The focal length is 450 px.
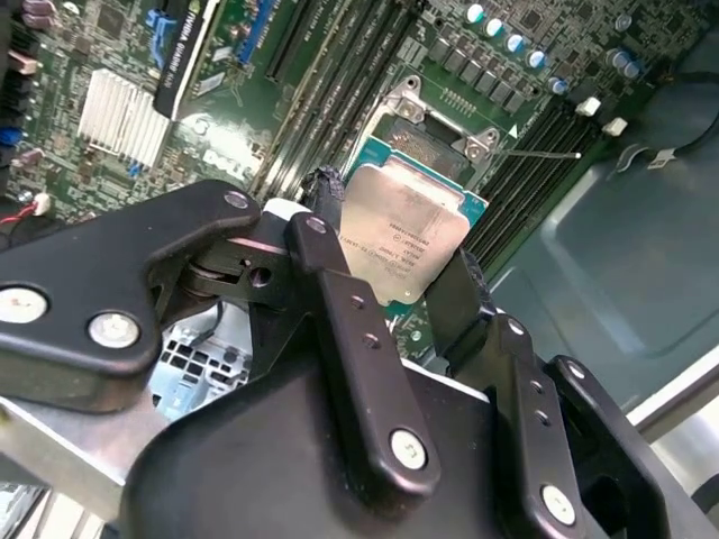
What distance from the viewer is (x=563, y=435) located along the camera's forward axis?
0.09 meters

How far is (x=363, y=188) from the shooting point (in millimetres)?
140

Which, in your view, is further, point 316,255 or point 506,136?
point 506,136

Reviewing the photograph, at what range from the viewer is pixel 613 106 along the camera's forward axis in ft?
0.81

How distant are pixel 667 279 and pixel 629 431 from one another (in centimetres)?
11.5

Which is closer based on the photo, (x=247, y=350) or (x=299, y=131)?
(x=299, y=131)

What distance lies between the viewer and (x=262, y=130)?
10.30 inches

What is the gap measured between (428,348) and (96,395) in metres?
0.30

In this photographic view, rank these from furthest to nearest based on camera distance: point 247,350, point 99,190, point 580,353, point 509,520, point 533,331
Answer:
point 247,350 > point 99,190 > point 533,331 > point 580,353 > point 509,520

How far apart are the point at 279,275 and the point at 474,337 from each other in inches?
2.34

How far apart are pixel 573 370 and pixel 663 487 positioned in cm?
3.3

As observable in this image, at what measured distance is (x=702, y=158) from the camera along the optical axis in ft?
0.67

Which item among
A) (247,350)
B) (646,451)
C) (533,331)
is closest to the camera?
(646,451)

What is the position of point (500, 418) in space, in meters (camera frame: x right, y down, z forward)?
(0.029, 0.031, 0.089)

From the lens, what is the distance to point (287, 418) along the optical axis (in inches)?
2.63

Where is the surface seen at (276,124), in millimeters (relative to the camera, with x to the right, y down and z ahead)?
(-47, -83, 259)

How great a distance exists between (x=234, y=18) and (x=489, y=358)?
0.565 feet

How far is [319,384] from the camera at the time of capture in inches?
2.96

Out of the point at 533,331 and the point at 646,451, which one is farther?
the point at 533,331

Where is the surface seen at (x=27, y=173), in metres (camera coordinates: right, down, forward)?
(-0.208, -0.058, 0.276)

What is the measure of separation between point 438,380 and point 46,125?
0.28m

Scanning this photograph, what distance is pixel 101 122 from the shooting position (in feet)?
0.82

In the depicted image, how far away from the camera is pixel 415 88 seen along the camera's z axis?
9.75 inches
